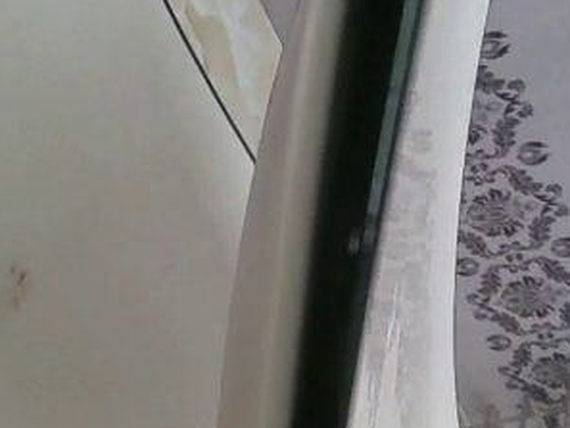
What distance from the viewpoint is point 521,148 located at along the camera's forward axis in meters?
0.39

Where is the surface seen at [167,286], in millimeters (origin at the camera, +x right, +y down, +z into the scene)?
(-44, 28, 285)

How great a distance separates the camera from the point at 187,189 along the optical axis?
306 millimetres

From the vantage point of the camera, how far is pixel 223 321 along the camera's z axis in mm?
308

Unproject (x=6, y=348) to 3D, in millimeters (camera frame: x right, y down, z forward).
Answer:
(-83, 40, 219)

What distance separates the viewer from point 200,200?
12.28 inches

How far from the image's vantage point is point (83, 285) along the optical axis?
9.86 inches

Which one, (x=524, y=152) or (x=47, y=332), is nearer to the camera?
(x=47, y=332)

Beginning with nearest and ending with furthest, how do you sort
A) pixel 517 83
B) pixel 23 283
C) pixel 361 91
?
pixel 361 91 < pixel 23 283 < pixel 517 83

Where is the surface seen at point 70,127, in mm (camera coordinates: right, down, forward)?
(-74, -29, 261)

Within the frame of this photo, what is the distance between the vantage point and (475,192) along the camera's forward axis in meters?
0.41

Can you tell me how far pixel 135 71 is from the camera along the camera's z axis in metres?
0.29

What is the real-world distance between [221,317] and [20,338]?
0.10m

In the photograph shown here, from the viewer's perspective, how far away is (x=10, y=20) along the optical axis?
0.25 m

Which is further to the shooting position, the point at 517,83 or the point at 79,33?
the point at 517,83

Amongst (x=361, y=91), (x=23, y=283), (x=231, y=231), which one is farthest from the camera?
(x=231, y=231)

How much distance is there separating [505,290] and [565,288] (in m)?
0.03

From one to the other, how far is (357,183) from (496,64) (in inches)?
13.19

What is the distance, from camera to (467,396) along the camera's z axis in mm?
490

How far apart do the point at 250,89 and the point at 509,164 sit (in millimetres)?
138

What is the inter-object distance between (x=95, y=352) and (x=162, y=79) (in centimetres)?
11.7

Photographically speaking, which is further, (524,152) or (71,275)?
(524,152)
